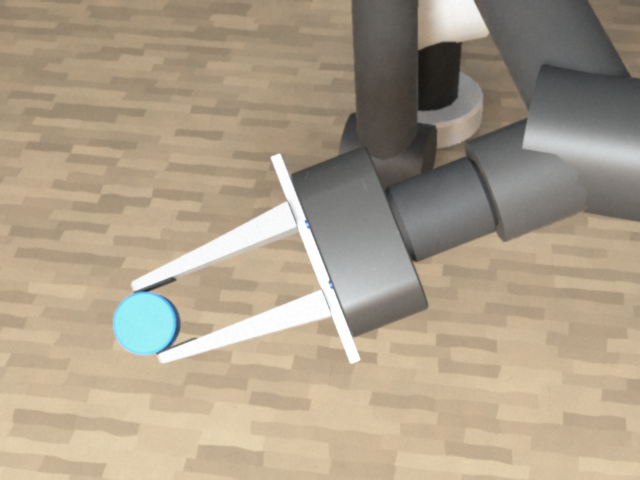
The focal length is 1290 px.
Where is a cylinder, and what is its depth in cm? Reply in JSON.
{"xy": [146, 323], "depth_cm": 68.1}
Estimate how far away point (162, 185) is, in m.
1.387
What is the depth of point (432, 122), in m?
1.417
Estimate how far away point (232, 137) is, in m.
1.458
